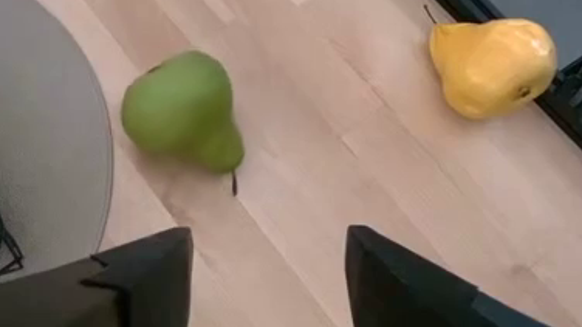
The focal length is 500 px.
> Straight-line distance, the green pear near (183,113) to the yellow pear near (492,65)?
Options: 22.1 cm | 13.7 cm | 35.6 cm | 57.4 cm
22.1 cm
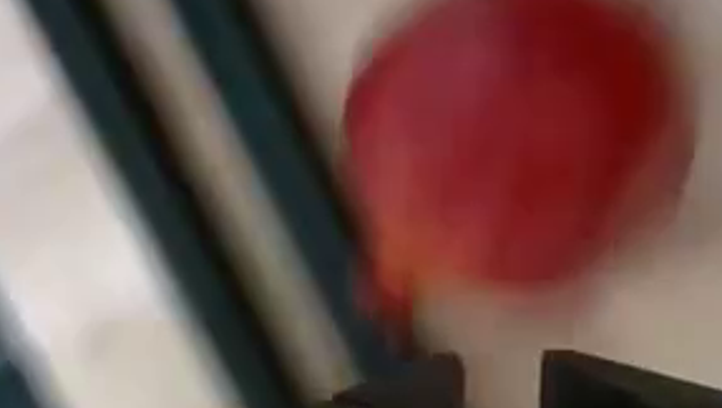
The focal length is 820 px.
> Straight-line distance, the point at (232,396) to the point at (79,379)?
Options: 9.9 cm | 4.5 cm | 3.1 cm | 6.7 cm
9.9 cm
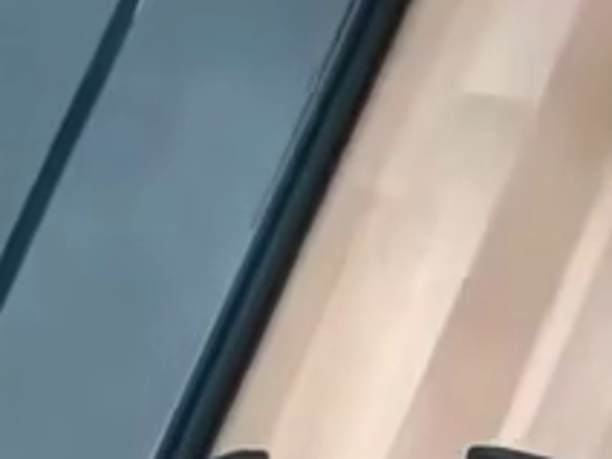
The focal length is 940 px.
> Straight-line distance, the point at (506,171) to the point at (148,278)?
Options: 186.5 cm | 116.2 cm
116.2 cm
